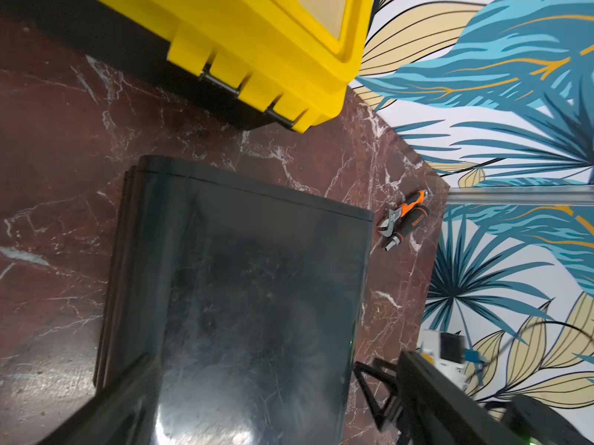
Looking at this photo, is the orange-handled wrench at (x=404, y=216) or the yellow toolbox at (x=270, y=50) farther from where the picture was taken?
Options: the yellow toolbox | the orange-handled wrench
the orange-handled wrench
